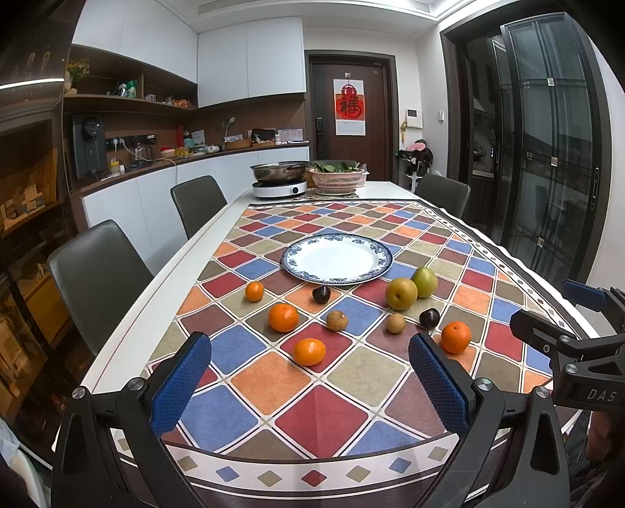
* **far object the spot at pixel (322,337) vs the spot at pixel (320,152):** The spot at pixel (320,152)
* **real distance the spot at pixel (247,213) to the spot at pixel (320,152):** 1.924 metres
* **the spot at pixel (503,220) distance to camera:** 1.304 metres
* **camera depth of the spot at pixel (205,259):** 0.524 metres
